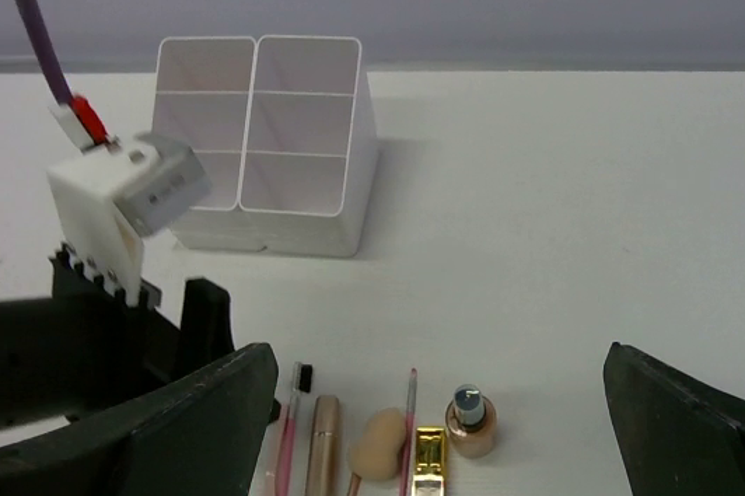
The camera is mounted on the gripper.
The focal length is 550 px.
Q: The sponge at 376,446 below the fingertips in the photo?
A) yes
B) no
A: A) yes
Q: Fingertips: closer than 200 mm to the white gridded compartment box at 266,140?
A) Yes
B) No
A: B) No
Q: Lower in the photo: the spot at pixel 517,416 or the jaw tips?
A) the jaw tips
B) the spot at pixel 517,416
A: B) the spot at pixel 517,416
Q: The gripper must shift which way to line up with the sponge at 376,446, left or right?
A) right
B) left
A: B) left
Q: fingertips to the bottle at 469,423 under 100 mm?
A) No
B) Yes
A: A) No
